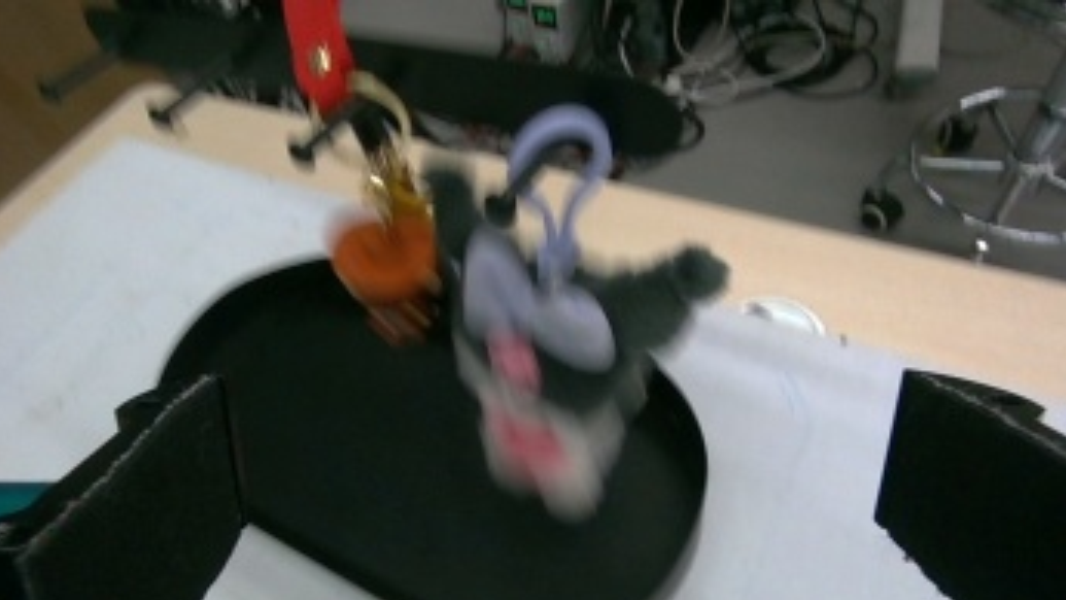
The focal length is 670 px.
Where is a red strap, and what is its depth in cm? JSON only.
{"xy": [322, 54], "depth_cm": 19.3}
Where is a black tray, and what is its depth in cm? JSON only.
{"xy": [372, 490], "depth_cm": 33.1}
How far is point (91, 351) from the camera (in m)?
0.439
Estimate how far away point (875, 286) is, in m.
0.354
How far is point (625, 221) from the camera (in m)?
0.418
